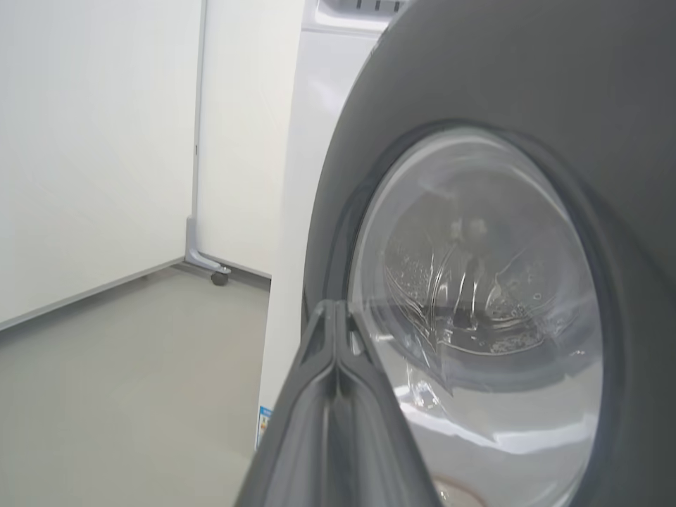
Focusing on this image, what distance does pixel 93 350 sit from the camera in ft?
2.757

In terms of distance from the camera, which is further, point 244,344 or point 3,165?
point 244,344

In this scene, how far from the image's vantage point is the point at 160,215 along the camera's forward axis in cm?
107.2

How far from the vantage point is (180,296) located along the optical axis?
3.777 feet

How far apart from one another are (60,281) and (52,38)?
1.867 feet

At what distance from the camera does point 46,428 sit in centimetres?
62.2

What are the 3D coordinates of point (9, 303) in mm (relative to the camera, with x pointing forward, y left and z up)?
(781, 767, -117)

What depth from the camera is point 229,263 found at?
1.197 metres

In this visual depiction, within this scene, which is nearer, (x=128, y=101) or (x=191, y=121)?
(x=128, y=101)

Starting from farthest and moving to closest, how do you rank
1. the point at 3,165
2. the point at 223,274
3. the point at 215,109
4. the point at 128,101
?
1. the point at 223,274
2. the point at 215,109
3. the point at 128,101
4. the point at 3,165

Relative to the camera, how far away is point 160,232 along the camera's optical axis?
109.2 cm

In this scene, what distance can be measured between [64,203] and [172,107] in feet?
1.294

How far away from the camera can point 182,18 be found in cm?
92.9

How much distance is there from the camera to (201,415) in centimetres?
72.2

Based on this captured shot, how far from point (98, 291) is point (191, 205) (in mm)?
377

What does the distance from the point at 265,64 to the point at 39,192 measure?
2.100ft

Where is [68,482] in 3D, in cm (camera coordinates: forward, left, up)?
(54.2, 43.2, -36.8)

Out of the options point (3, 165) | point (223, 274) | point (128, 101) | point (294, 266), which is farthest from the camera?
point (223, 274)

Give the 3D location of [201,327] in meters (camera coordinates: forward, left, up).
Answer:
(1.008, 0.392, -0.214)

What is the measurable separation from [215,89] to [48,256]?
0.630m

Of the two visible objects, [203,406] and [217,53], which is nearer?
[203,406]

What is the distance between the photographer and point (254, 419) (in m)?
0.737

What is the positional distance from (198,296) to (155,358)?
0.328 meters
